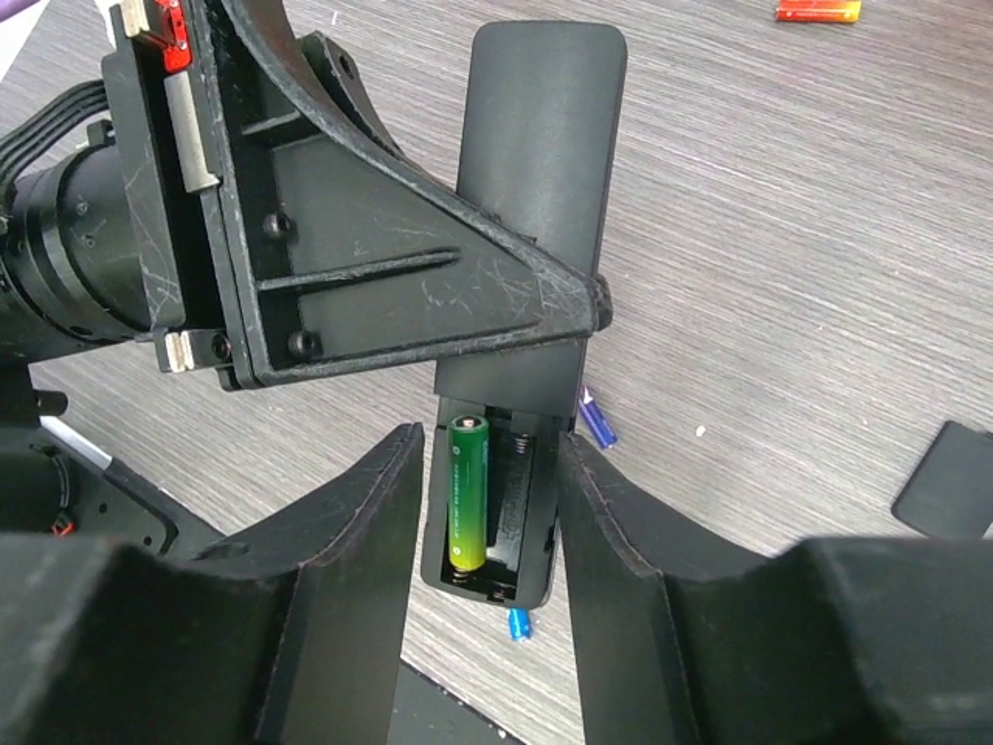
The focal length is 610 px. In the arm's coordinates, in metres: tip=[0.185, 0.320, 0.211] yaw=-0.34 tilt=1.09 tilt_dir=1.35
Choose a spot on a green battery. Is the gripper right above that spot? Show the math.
Green battery: pixel (467, 430)
Spot straight below the gripper: (491, 446)
Error right in the picture ≈ -0.005 m
Error up in the picture ≈ 0.003 m
Picture right, in the arm's axes = (cos(yaw), sin(yaw)) = (cos(-0.34), sin(-0.34)) = (0.943, -0.333)
Picture up, in the arm's axes = (-sin(yaw), cos(yaw)) = (0.333, 0.943)
Move = error right × picture right + error up × picture up = -0.005 × (0.943, -0.333) + 0.003 × (0.333, 0.943) = (-0.004, 0.004) m
New position = tip + move = (0.185, 0.320) + (-0.004, 0.004) = (0.181, 0.324) m
Distance to move = √((-0.004)² + 0.004²) = 0.006 m
Lined up (within 0.02 m)? 0.006 < 0.02, so yes
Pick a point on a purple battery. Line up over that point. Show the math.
Purple battery: pixel (591, 412)
Spot straight below the gripper: (491, 446)
Error right in the picture ≈ 0.011 m
Error up in the picture ≈ 0.032 m
Picture right, in the arm's axes = (cos(yaw), sin(yaw)) = (cos(-0.34), sin(-0.34)) = (0.943, -0.333)
Picture up, in the arm's axes = (-sin(yaw), cos(yaw)) = (0.333, 0.943)
Move = error right × picture right + error up × picture up = 0.011 × (0.943, -0.333) + 0.032 × (0.333, 0.943) = (0.021, 0.027) m
New position = tip + move = (0.185, 0.320) + (0.021, 0.027) = (0.206, 0.347) m
Distance to move = √(0.021² + 0.027²) = 0.034 m
Lined up already (within 0.02 m)? 0.034 ≥ 0.02, so no
